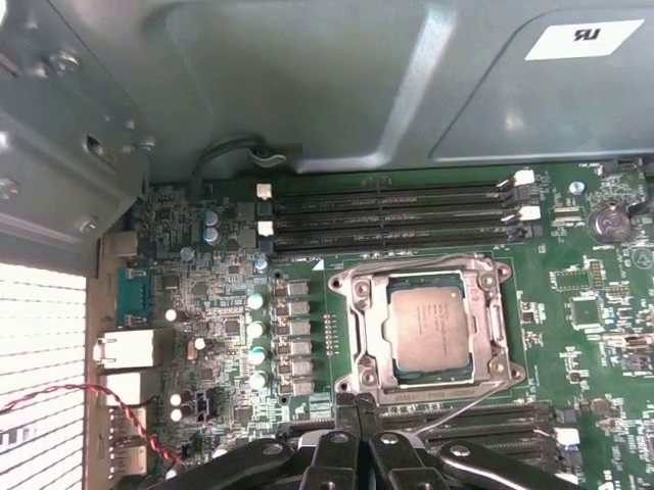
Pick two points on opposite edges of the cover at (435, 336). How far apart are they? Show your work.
True size ≈ 8.4 cm
Edge pixels: (350, 344), (504, 330)
Apparent size = √((504 - 350)² + (344 - 330)²) = 155 px
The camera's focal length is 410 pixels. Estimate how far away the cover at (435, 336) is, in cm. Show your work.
Distance from the camera = focal length × true size / apparent size = 410 × 8.4 / 155 = 22.2 cm
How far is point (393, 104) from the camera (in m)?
0.172
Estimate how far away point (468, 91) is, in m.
0.160
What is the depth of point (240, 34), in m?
0.124
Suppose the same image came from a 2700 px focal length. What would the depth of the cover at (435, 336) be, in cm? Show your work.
Distance from the camera = focal length × true size / apparent size = 2700 × 8.4 / 155 = 146.3 cm
